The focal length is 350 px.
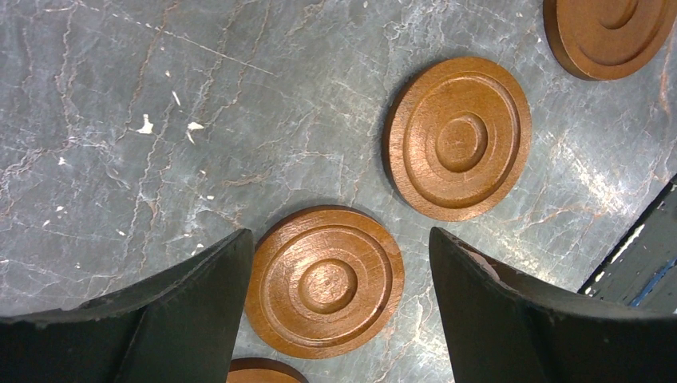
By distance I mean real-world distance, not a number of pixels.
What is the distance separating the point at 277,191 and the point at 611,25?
26.3 cm

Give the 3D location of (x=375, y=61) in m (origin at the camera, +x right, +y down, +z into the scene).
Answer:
(0.020, -0.081, 0.213)

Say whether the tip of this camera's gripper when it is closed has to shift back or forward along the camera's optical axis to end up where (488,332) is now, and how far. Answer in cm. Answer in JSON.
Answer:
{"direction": "back", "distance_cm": 6.1}

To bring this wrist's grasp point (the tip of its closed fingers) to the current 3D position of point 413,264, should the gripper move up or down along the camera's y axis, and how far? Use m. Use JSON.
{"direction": "down", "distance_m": 0.035}

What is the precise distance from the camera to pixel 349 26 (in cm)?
20.4

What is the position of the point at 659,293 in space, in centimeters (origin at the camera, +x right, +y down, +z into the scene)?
(30.7, 9.8, 33.3)

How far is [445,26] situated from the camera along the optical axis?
0.220 meters

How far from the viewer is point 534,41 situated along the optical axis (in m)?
0.239

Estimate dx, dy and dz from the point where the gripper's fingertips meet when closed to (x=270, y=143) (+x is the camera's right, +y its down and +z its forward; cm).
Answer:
(-4.2, -4.8, 5.9)

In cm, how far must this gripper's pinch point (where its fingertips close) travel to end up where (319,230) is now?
7.1

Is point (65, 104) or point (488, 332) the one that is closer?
point (488, 332)

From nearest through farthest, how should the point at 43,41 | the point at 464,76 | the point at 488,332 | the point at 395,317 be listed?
the point at 488,332 → the point at 43,41 → the point at 464,76 → the point at 395,317

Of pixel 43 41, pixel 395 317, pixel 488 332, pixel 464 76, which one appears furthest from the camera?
pixel 395 317

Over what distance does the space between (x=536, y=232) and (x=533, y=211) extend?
0.065 feet

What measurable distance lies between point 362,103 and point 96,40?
0.146 meters

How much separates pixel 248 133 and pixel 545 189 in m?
0.229

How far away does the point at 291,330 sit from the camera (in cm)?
23.2

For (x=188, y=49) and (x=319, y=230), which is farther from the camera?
(x=319, y=230)

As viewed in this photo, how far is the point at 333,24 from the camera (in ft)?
0.661

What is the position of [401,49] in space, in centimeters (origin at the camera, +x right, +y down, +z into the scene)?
(3.6, -8.9, 21.6)

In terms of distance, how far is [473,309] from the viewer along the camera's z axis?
98 millimetres

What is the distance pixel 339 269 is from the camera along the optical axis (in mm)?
233

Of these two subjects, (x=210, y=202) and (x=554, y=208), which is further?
(x=554, y=208)

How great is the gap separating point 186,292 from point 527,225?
26.6 cm

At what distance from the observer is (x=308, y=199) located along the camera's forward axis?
0.732 feet

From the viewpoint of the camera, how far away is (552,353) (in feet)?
0.202

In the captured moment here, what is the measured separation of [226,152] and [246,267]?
0.295 ft
